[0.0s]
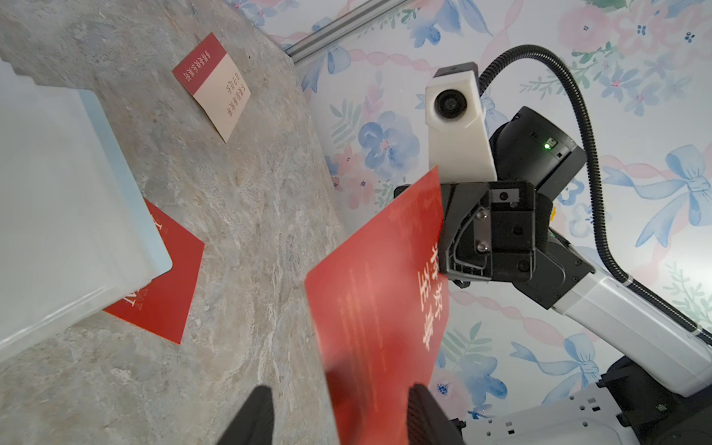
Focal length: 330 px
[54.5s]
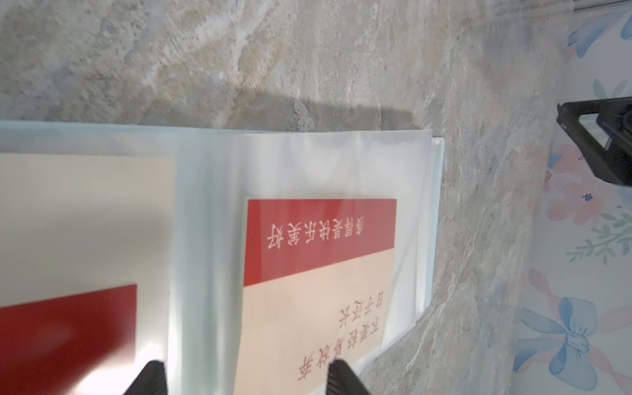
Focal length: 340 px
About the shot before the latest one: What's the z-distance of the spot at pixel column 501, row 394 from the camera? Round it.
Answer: 77 cm.
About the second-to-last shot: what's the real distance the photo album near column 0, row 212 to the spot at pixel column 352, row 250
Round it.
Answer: 21 cm.
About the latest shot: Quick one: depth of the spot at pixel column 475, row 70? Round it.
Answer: 36 cm.
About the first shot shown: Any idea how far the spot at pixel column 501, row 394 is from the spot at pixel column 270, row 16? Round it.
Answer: 90 cm.
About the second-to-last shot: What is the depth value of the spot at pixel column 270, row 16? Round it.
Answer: 65 cm.
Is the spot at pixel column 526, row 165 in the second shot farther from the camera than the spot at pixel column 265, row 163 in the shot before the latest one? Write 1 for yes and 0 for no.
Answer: 1
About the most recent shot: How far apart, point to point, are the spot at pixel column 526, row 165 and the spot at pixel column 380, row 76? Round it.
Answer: 44 cm.
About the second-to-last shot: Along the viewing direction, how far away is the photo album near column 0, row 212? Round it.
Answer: 18 cm.
